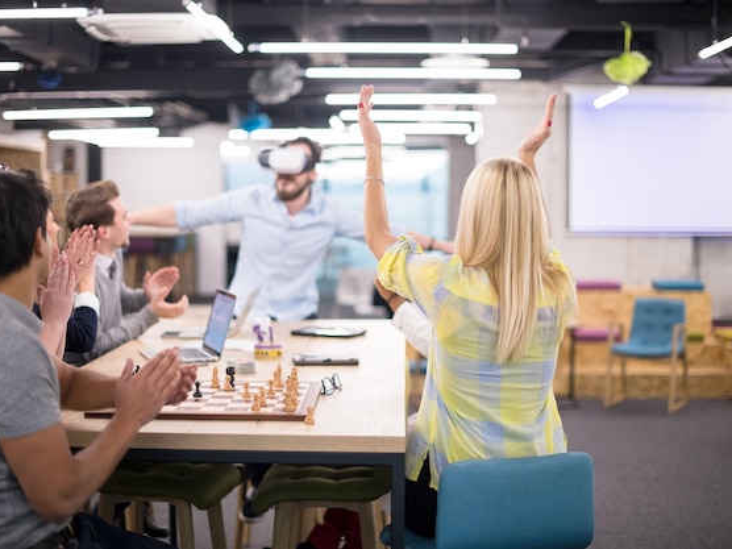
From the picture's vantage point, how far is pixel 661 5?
8.00 meters

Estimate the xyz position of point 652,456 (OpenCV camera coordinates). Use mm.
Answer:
(1872, 1188, 5975)

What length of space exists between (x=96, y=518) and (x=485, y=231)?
47.5 inches

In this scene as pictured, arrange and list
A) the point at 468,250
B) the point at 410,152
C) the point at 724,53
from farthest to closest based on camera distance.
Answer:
the point at 410,152
the point at 724,53
the point at 468,250

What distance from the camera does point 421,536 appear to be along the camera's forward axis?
8.12 feet

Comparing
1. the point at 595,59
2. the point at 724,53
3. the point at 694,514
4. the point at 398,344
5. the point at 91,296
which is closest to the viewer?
the point at 91,296

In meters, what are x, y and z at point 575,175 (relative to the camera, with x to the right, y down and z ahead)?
(2.17, -1.02, 9.45)

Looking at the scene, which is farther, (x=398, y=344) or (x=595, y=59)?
(x=595, y=59)

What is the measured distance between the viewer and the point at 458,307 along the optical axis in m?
2.31

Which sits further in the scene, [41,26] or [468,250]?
[41,26]

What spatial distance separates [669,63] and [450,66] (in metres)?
2.79

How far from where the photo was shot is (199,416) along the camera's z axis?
2452 millimetres

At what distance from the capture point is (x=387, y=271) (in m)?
2.46

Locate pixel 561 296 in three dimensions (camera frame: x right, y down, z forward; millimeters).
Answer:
(509, 58, 2380)

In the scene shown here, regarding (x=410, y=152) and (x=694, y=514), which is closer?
(x=694, y=514)

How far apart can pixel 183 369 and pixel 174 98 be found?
41.8ft

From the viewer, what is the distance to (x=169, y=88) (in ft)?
35.5

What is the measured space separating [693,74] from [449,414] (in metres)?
7.83

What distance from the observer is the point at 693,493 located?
510 cm

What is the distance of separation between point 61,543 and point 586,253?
810cm

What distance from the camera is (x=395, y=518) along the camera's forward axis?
2.30 m

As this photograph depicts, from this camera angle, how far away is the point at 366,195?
8.67 feet

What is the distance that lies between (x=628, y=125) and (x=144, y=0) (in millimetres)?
5745
